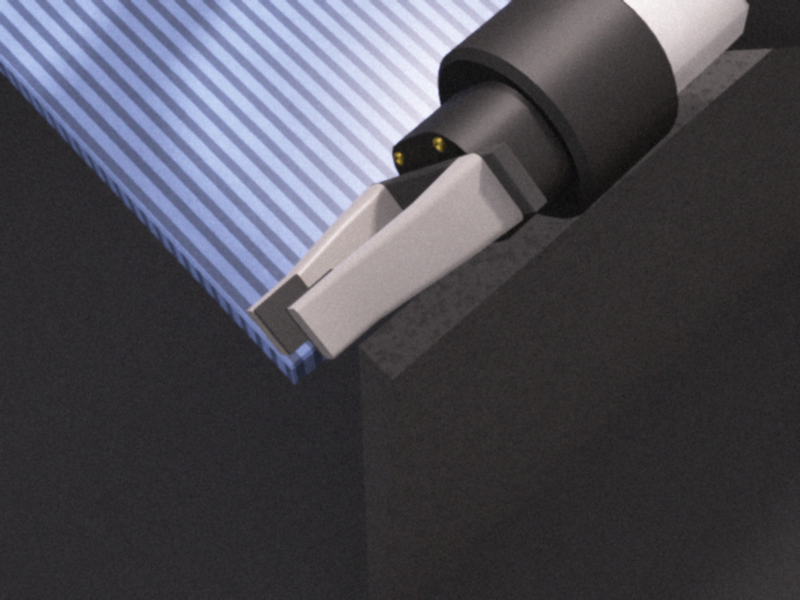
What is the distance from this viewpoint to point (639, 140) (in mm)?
393

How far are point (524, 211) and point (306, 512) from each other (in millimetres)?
956

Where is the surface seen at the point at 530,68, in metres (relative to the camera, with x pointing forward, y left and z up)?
(0.373, -0.042, 0.074)

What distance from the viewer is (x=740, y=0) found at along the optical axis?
0.413 m

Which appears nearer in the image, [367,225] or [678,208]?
[367,225]

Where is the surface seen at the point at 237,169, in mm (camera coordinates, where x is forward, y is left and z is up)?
(728, 102, 82)

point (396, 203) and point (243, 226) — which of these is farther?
point (243, 226)

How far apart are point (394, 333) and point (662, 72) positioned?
0.154 metres

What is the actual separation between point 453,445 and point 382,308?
0.342 m

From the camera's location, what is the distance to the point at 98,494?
4.145 ft

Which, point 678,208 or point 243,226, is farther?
point 243,226

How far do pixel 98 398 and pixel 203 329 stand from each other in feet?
0.461

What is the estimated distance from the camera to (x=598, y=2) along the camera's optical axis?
38.5 centimetres

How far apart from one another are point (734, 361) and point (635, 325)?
0.506 metres

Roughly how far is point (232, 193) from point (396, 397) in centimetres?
27.2

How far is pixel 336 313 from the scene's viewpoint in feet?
1.141

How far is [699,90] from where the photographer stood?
524 millimetres

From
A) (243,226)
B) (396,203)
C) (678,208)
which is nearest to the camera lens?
(396,203)

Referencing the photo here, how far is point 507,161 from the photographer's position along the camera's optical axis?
0.342 m

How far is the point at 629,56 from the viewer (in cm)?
38.1

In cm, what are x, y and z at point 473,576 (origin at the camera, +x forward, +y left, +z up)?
(123.6, -7.8, -29.5)

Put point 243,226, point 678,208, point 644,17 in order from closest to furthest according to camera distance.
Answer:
point 644,17
point 678,208
point 243,226

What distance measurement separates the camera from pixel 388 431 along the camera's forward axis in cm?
53.5
